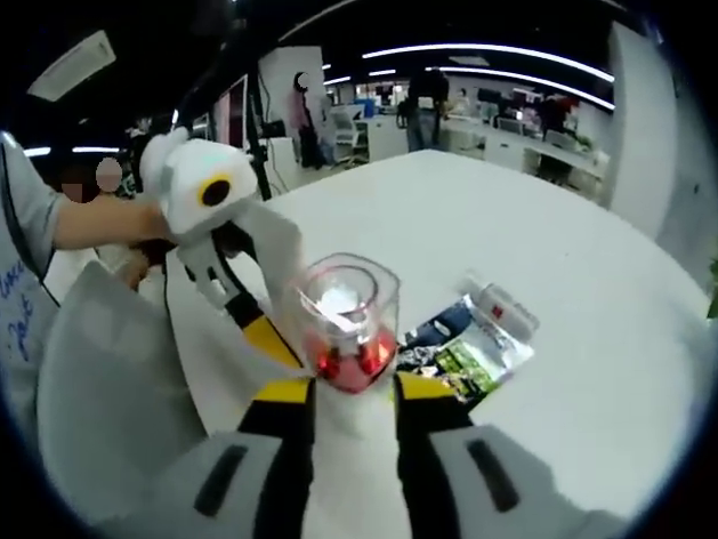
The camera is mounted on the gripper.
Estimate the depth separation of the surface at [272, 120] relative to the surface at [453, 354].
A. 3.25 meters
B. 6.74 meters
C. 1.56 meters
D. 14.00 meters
A.
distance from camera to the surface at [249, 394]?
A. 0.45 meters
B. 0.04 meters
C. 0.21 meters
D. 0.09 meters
C.
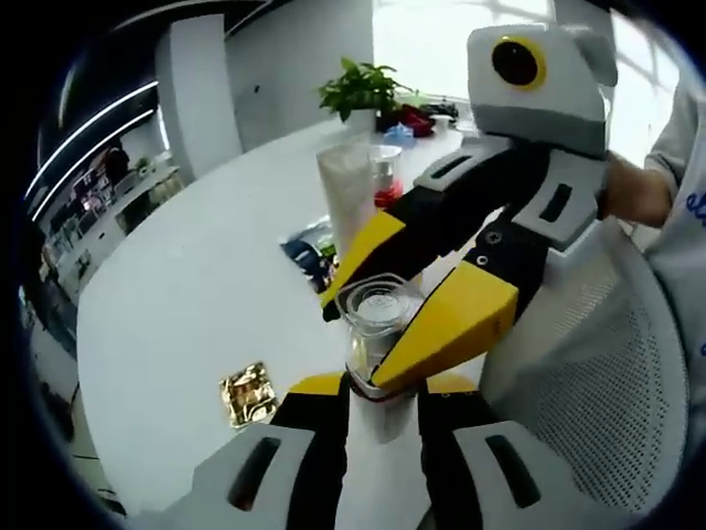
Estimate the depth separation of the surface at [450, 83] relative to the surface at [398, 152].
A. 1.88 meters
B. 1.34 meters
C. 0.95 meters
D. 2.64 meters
B.
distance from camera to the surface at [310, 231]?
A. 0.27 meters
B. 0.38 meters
B.
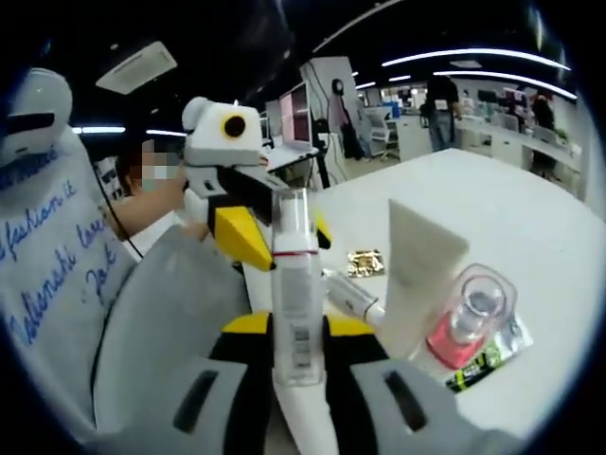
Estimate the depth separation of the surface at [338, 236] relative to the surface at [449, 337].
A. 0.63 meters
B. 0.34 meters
B.
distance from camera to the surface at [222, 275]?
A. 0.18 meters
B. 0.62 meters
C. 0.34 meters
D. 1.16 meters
C.
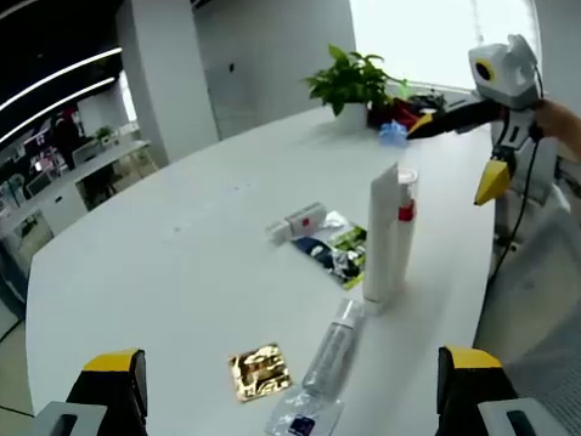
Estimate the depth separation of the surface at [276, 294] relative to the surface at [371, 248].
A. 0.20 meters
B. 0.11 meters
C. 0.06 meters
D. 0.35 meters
B.
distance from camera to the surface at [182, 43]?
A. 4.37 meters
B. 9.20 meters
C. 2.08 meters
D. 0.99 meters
C.
